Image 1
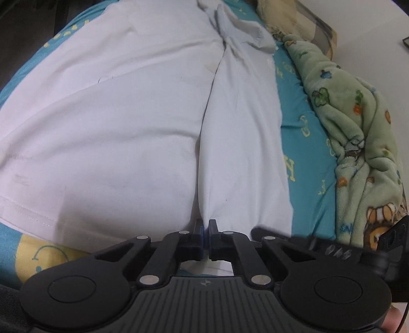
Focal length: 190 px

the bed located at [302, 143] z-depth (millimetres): 418
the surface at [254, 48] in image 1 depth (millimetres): 393
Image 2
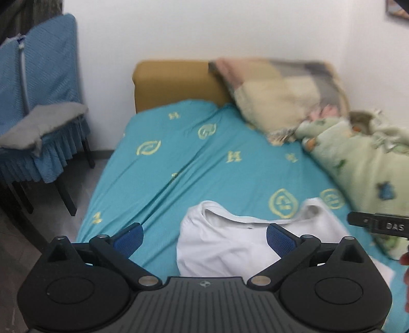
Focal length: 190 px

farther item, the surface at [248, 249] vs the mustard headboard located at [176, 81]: mustard headboard located at [176, 81]
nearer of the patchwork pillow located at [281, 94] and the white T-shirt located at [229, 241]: white T-shirt
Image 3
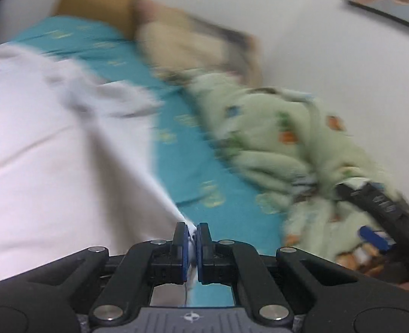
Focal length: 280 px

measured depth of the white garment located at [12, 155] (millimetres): 306
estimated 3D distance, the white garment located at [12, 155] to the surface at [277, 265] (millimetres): 351
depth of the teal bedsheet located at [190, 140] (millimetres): 687
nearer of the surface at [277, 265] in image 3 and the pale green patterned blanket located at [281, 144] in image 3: surface at [277, 265] in image 3
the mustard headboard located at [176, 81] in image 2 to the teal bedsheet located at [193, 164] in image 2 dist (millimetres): 437
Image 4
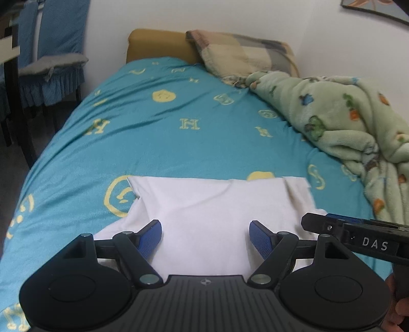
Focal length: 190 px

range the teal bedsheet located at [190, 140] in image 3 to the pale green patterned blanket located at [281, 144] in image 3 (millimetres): 236
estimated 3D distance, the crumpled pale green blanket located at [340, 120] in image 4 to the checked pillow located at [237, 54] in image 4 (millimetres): 628
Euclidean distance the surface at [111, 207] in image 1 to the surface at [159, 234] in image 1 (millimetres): 48
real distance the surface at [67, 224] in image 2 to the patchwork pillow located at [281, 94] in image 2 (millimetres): 1018
